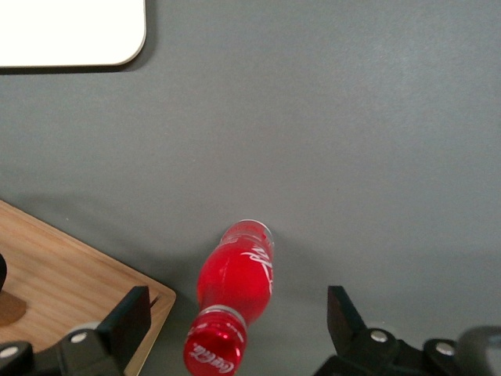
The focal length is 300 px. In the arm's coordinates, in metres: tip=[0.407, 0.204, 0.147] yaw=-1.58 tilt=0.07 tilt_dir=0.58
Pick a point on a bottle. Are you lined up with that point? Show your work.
Bottle: at (235, 291)
Where the gripper would land: (241, 269)
Gap right in the image ≈ -0.003 m
Gap up in the image ≈ -0.010 m
Image right, in the arm's axes = (cos(yaw), sin(yaw)) = (cos(-1.58), sin(-1.58)) = (-0.009, -1.000)
Image up, in the arm's axes = (-sin(yaw), cos(yaw)) = (1.000, -0.009)
Move = gap right · image right + gap up · image up = -0.003 · (-0.009, -1.000) + (-0.010) · (1.000, -0.009) = (-0.010, 0.003) m
New position = tip + move = (0.407, 0.204) + (-0.010, 0.003) = (0.397, 0.207) m
Distance to move = √((-0.010)² + 0.003²) = 0.010 m
Lined up (within 0.02 m)? 0.010 < 0.02, so yes
